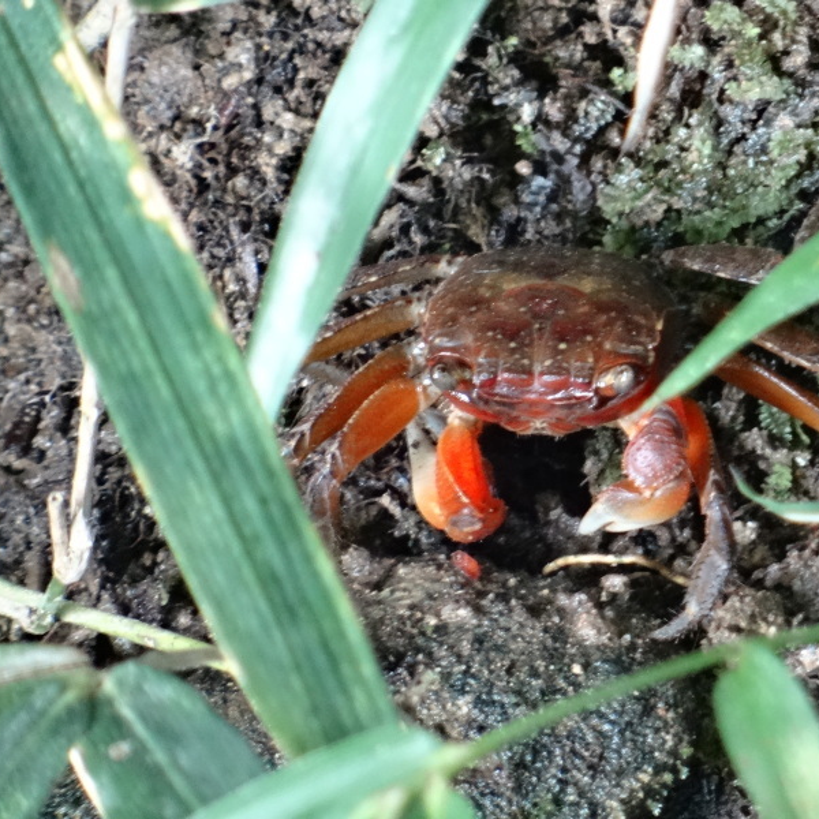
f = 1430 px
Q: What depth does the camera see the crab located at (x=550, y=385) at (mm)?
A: The camera is 161 millimeters from the crab located at (x=550, y=385).
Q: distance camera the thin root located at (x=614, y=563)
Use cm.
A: 16.8 centimeters.
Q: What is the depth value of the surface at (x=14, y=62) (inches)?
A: Around 4.5 inches.
